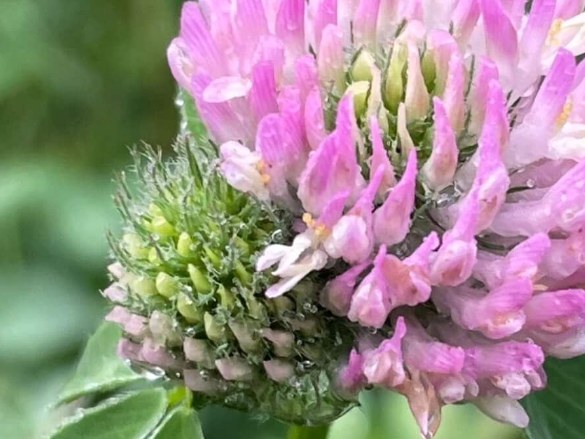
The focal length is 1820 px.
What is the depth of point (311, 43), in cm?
10.3
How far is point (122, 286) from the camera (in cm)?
10.4
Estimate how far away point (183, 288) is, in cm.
10.0
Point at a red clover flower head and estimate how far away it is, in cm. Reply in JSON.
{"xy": [426, 152], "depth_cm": 10.3}
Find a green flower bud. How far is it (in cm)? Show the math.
Pixel: (217, 294)
Edge pixels: (132, 171), (310, 422)
Apparent size = √((310 − 132)² + (422 − 171)²) = 308 px
True size ≈ 1.7 cm
Distance = focal length × true size / apparent size = 1820 × 1.7 / 308 = 10.0 cm
